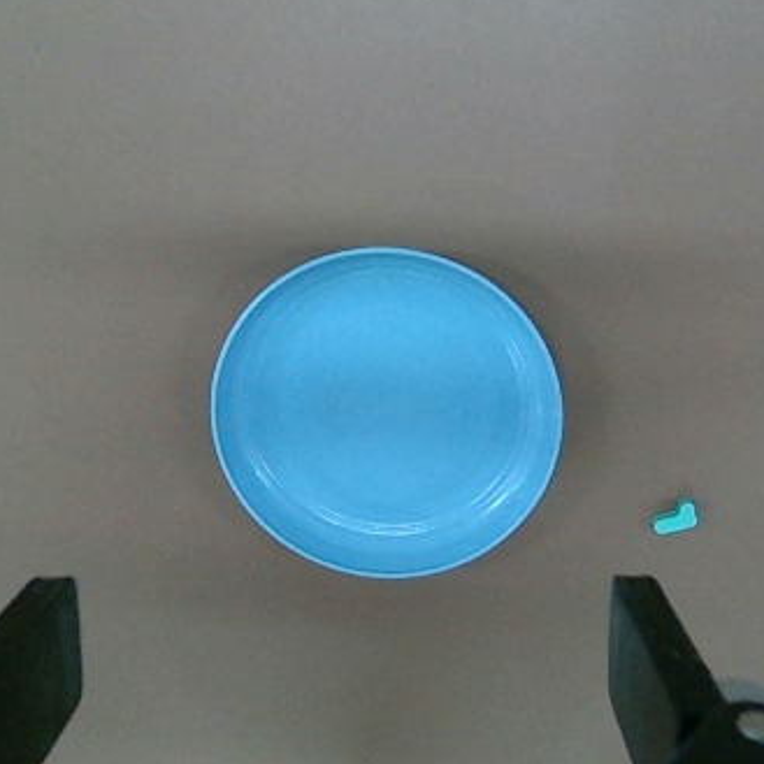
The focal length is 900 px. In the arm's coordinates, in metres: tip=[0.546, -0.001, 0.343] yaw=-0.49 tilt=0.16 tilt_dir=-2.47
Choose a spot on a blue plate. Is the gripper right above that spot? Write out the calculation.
Blue plate: pixel (384, 386)
Where the gripper would land: (425, 220)
Offset right in the picture: about -0.025 m
Offset up in the picture: about -0.096 m
Picture right, in the arm's axes = (cos(yaw), sin(yaw)) = (cos(-0.49), sin(-0.49)) = (0.882, -0.471)
Picture up, in the arm's axes = (-sin(yaw), cos(yaw)) = (0.471, 0.882)
Move = offset right * picture right + offset up * picture up = -0.025 * (0.882, -0.471) + (-0.096) * (0.471, 0.882) = (-0.067, -0.073) m
Goal = tip + move = (0.546, -0.001) + (-0.067, -0.073) = (0.479, -0.074) m
Length of the move = sqrt((-0.067)^2 + (-0.073)^2) = 0.099 m
Lined up (within 0.02 m)? 0.099 >= 0.02, so no
